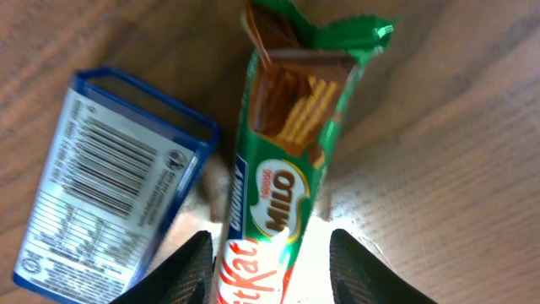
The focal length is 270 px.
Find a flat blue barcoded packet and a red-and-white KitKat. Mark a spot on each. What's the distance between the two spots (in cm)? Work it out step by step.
Flat blue barcoded packet: at (102, 203), depth ≈ 8.1 cm
Red-and-white KitKat: at (240, 274), depth ≈ 8.4 cm
Difference across the image ≈ 4.7 cm
Depth difference = 8.4 - 8.1 = 0.3 cm
Distance = sqrt(difference across the image^2 + depth difference^2) = sqrt(4.7^2 + 0.3^2) = 4.7 cm
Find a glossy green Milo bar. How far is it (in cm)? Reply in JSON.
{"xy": [283, 194], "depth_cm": 7.2}
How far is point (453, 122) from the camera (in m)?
0.090
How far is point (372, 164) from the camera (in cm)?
9.6
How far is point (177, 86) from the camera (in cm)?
8.8
